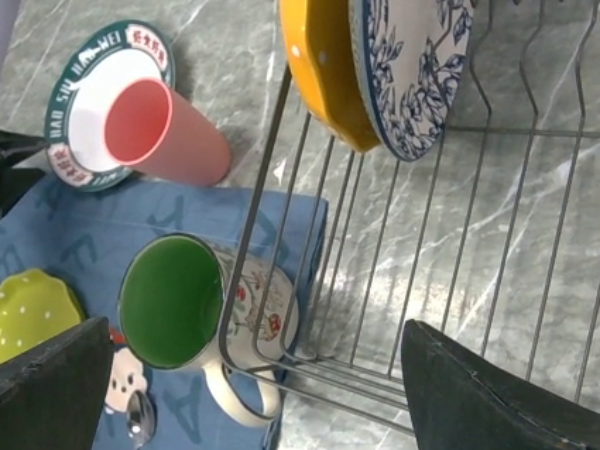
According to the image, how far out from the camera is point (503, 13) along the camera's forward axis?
45.2 centimetres

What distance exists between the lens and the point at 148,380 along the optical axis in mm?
517

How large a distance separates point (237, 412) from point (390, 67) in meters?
0.250

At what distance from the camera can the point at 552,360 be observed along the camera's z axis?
0.374m

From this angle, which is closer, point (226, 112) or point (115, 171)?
point (226, 112)

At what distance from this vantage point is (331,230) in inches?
18.79

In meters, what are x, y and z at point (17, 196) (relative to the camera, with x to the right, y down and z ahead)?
(-0.316, -0.032, 0.608)

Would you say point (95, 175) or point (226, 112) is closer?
point (226, 112)

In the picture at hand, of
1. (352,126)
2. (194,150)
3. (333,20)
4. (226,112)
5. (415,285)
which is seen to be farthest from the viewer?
(226,112)

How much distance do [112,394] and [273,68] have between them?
1.177 ft

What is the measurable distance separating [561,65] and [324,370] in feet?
0.956

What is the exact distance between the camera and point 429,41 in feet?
1.366

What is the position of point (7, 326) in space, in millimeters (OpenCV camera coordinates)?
(-346, 120, 632)

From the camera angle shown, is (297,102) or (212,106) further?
(212,106)

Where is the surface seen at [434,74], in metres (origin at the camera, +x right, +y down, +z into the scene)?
(0.100, -0.112, 0.428)

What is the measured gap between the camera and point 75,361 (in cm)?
11.9

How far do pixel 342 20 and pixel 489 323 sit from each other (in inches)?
9.01

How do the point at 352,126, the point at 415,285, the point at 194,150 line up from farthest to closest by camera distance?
the point at 194,150 → the point at 415,285 → the point at 352,126

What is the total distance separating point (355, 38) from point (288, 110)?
248mm

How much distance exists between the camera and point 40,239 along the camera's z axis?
25.25 inches

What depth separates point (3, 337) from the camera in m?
0.631

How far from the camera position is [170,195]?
567 mm

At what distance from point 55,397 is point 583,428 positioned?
0.095m
